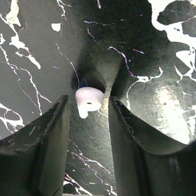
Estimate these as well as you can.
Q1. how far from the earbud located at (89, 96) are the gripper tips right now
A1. approx. 0.9 centimetres

